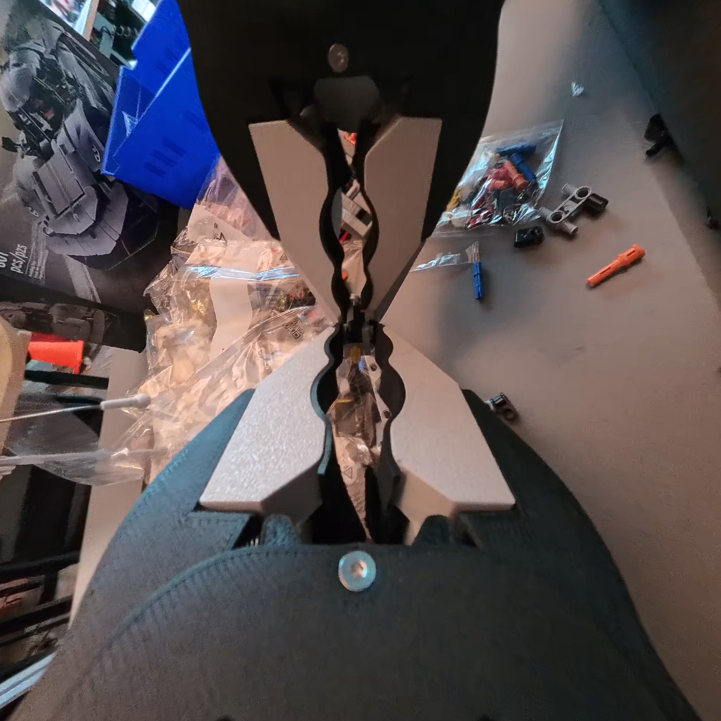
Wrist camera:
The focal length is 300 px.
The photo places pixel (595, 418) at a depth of 148mm.
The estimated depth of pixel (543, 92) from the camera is 195mm.
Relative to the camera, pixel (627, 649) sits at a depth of 44mm.
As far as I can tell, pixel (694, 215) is 143mm from the camera.
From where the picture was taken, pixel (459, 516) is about 62mm away.
